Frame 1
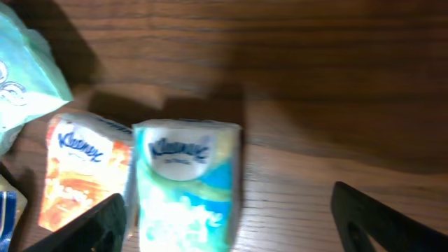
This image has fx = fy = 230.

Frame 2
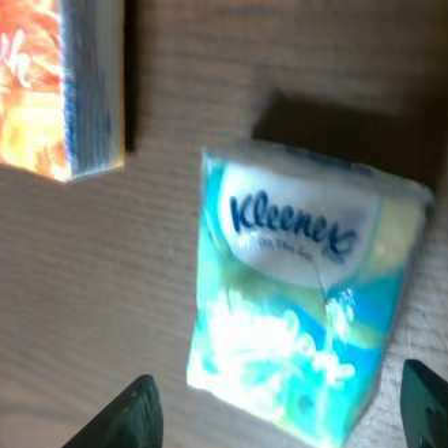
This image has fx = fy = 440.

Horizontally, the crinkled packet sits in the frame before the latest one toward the left.
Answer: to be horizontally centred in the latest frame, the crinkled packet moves left.
